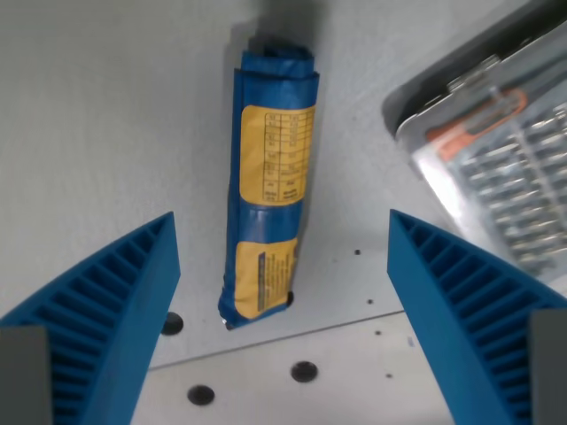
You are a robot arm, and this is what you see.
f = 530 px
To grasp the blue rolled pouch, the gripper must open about 0.037 metres.
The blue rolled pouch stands 0.033 metres high.
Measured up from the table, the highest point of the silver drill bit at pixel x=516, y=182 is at 0.020 metres.
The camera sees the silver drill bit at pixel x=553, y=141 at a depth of 0.262 metres.
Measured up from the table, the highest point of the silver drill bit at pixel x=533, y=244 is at 0.020 metres.
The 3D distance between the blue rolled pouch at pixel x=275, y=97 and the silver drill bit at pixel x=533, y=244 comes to 0.161 metres.
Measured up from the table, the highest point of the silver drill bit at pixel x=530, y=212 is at 0.020 metres.
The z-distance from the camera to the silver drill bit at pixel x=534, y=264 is 0.295 metres.
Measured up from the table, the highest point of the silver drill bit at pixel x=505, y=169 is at 0.020 metres.
